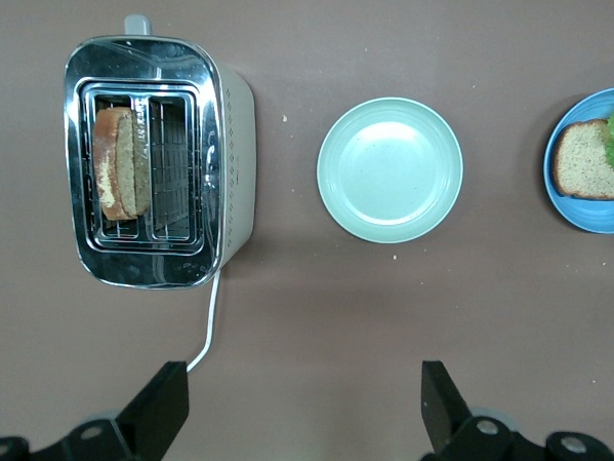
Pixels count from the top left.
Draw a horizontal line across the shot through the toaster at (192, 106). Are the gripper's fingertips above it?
No.
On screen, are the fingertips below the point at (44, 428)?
No.
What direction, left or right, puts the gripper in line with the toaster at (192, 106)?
Left, judging by the image.
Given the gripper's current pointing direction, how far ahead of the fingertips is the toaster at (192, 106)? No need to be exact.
Still 23 centimeters.
